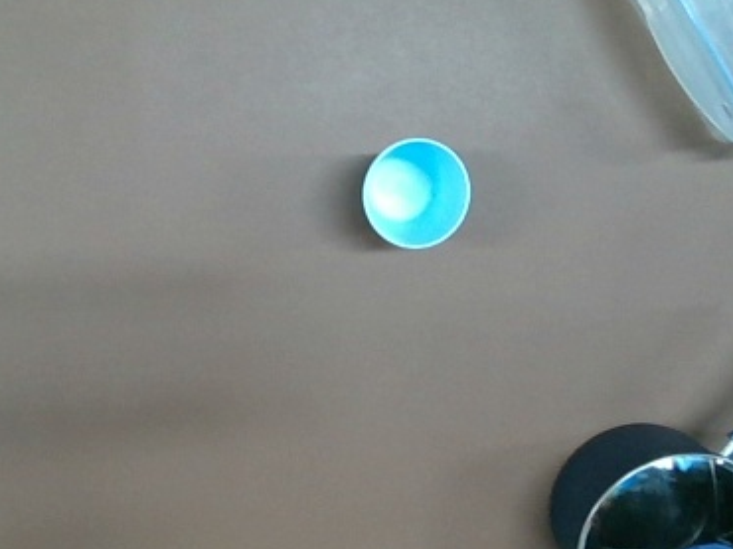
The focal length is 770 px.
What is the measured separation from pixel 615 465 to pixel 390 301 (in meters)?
0.227

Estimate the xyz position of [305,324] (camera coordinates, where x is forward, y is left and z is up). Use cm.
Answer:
(63.6, 5.1, -4.3)

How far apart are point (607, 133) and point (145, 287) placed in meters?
0.393

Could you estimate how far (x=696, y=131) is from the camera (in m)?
0.642

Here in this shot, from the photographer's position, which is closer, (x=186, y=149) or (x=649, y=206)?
(x=186, y=149)

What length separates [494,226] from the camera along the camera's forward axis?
639mm

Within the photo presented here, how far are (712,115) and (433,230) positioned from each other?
0.731 feet

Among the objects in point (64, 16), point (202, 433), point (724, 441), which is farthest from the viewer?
point (724, 441)

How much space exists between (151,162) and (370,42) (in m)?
0.193

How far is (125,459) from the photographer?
2.091 ft

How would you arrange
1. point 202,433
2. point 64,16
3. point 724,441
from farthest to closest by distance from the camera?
point 724,441 > point 202,433 > point 64,16

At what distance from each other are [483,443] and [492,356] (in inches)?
3.14

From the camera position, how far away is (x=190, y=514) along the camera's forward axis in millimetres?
652

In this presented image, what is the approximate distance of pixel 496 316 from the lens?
652 mm

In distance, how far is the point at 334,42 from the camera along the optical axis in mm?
602

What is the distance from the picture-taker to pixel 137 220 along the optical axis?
607 mm

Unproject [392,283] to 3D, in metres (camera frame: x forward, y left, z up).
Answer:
(0.637, -0.021, -0.008)

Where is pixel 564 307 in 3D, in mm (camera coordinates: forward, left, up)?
(657, -167, -29)

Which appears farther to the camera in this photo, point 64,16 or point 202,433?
point 202,433

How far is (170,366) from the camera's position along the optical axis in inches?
24.77

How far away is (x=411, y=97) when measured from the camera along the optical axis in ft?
2.019

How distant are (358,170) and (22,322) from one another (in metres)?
0.299

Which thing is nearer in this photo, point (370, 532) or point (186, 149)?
point (186, 149)
